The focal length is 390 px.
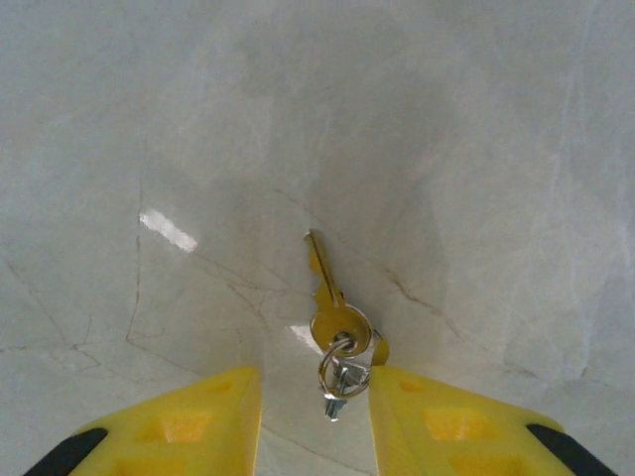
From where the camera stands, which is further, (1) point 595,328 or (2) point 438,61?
(1) point 595,328

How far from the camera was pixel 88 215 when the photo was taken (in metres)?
0.083

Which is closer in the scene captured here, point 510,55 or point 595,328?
point 510,55

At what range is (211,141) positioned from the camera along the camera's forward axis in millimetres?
76

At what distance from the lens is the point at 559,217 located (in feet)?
0.265

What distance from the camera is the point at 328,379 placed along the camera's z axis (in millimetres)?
96

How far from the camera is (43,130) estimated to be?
0.250ft

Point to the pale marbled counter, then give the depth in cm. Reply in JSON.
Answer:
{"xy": [476, 149], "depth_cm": 7.6}

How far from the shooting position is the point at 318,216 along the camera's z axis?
0.268 feet

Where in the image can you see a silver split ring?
[342, 365]

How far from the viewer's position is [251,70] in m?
0.072

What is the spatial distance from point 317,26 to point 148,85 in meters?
0.033

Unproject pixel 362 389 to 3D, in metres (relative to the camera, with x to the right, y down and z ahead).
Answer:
(0.012, 0.036, 0.094)

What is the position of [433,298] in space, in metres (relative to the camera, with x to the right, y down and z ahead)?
(0.028, 0.014, 0.088)

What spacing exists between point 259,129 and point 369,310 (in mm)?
47

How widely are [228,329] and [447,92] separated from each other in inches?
2.74

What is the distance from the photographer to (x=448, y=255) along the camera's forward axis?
0.084m

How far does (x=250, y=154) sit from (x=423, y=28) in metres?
0.039

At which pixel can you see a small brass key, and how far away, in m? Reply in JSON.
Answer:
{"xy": [325, 288], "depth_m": 0.086}
